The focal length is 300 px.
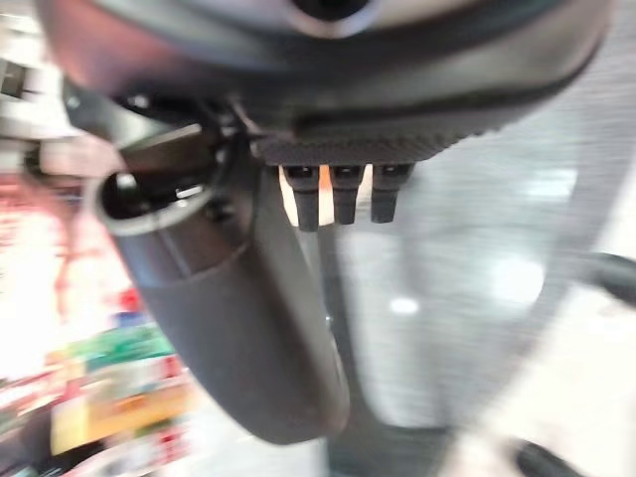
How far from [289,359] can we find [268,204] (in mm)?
54

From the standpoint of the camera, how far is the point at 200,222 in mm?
67

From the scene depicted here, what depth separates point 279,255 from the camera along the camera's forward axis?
0.089m

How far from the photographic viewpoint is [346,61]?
0.047 meters

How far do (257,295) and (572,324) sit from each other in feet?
1.799

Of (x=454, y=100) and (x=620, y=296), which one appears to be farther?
(x=620, y=296)

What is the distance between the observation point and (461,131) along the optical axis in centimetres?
6.2

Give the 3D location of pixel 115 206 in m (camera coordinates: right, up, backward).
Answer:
(-0.044, 0.009, -0.066)

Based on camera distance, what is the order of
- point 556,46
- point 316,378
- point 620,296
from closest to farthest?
point 556,46, point 316,378, point 620,296

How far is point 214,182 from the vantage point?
0.065m

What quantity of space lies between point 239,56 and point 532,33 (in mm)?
45

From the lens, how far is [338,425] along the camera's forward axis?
13.1 cm

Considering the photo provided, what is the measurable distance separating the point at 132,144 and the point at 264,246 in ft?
0.124

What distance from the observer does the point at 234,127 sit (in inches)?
2.39

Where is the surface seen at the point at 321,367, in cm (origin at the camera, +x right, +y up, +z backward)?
(0.2, -4.3, -10.9)

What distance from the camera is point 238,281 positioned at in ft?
0.266

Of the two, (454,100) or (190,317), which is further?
(190,317)

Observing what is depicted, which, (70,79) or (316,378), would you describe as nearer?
(70,79)

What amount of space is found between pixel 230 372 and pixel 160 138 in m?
0.072

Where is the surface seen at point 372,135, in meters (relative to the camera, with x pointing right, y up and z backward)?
(0.012, 0.024, -0.063)

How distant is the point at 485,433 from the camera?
506 millimetres

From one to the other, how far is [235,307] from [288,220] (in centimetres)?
3.1

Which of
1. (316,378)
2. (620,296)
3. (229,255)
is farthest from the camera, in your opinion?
(620,296)
